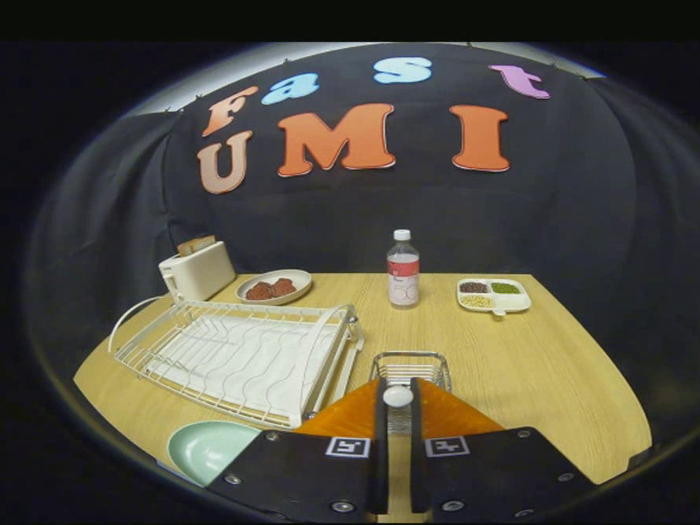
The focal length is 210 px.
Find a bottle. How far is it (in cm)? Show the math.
Position in the image: (403, 256)
Edges: (403, 229), (403, 307)
Size in the image = 307 − 229 = 78 px
Actual size ≈ 15.4 cm
Distance = focal length × actual size / size in the image = 210 × 15.4 / 78 = 41.5 cm
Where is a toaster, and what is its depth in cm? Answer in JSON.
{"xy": [197, 273], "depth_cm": 45.6}
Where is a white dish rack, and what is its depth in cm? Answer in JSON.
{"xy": [245, 358], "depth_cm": 30.4}
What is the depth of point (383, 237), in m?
0.66
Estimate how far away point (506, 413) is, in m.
0.20
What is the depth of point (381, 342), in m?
0.35
